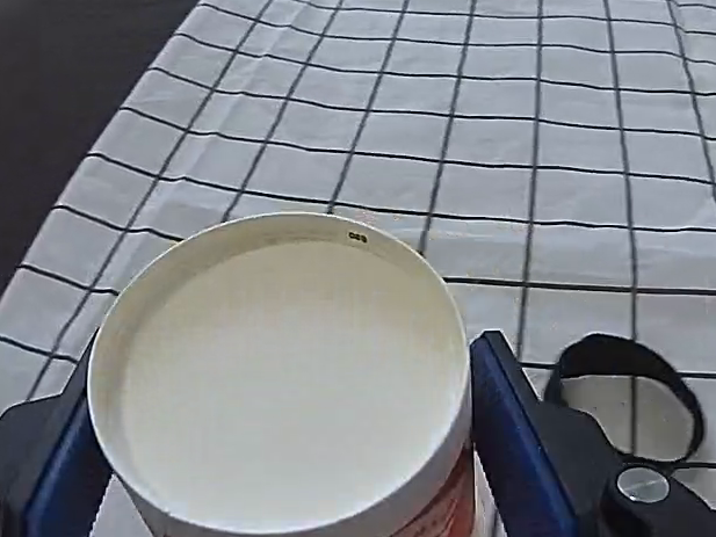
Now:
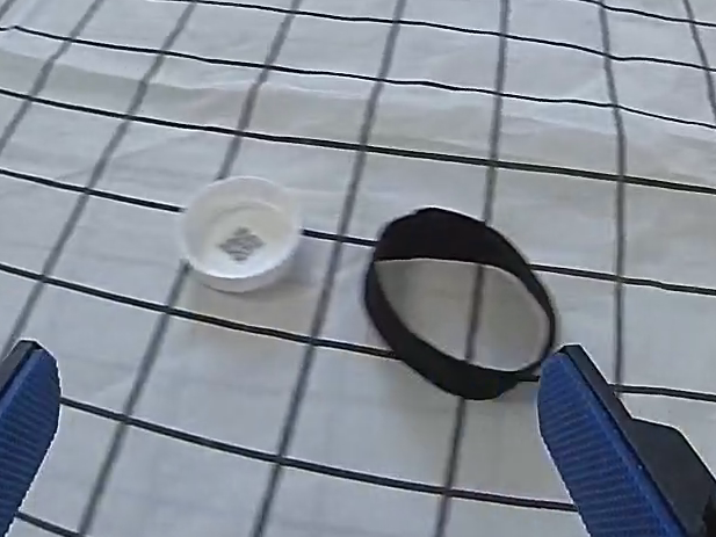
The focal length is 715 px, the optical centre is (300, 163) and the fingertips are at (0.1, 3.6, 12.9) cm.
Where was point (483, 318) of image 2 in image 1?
[640, 422]
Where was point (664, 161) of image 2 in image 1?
out of view
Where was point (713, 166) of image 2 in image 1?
out of view
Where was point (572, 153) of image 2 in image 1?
[696, 275]
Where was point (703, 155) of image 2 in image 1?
out of view
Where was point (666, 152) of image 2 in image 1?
out of view
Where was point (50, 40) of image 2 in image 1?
[221, 191]
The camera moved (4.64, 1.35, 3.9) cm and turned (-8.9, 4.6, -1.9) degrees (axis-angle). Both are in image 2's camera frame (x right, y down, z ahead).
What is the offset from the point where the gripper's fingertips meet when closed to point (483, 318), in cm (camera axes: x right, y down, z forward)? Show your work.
Match in image 1: (640, 422)
Lens distortion: too large to triangulate
Estimated depth ≈ 20.9 cm
Right of the camera ≈ 5.6 cm
Down from the camera ≈ 4.7 cm
Offset = (right, down, depth) - fingertips = (5.6, 4.7, 20.9) - (0.1, 3.6, 12.9) = (5.5, 1.1, 8.0) cm
Between the fingers? no
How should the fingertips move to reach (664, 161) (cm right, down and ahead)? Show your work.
Match in image 1: out of view, so can't triangulate
Estimated depth ≈ 23.4 cm
Right of the camera ≈ 13.1 cm
Down from the camera ≈ -0.1 cm
Offset = (right, down, depth) - fingertips = (13.1, -0.1, 23.4) - (0.1, 3.6, 12.9) = (13.0, -3.7, 10.5) cm
Between the fingers? no
